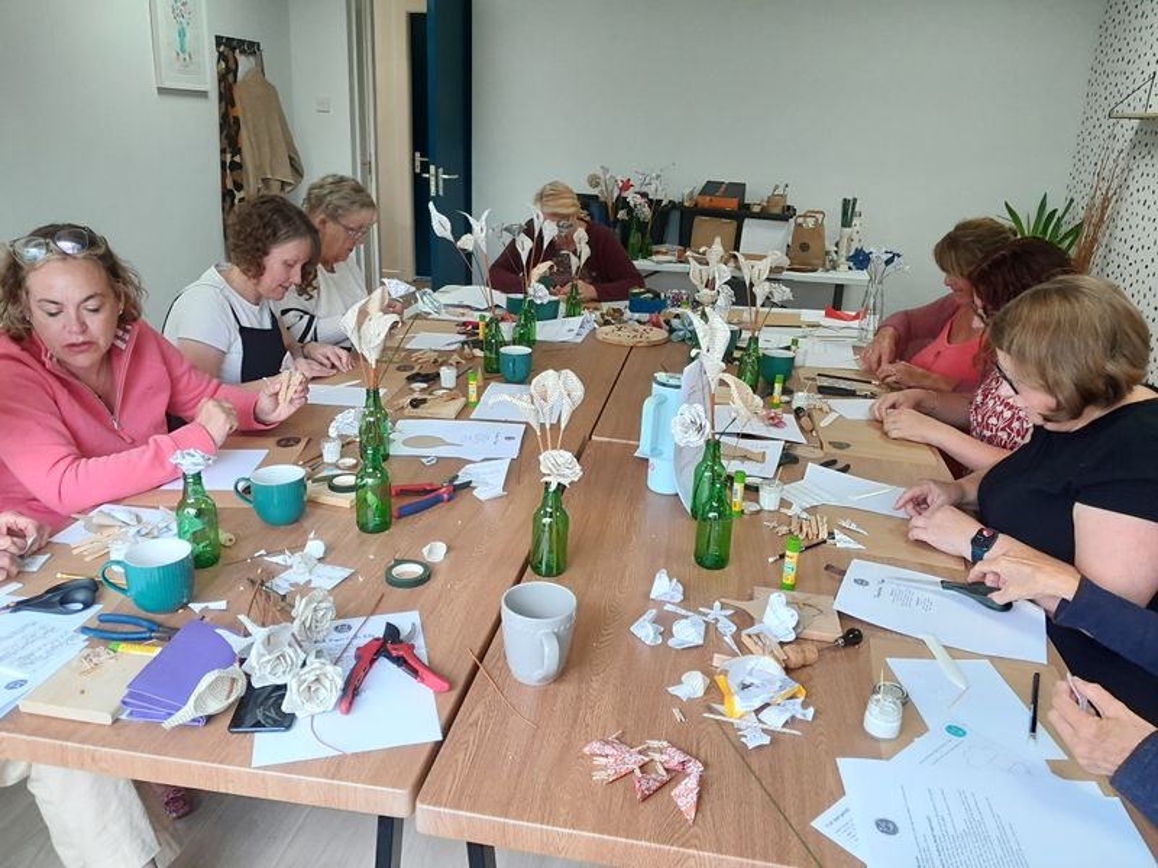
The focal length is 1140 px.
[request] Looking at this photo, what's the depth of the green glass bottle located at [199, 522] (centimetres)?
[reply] 151.7 centimetres
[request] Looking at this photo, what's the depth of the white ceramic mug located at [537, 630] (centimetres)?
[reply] 125.7 centimetres
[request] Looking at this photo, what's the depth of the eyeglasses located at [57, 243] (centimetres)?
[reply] 171.8 centimetres
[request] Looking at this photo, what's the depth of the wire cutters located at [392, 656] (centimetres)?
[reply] 132.7 centimetres
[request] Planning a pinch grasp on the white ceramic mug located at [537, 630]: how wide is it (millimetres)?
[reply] 77 millimetres
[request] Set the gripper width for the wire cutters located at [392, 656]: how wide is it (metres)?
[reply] 0.088 metres
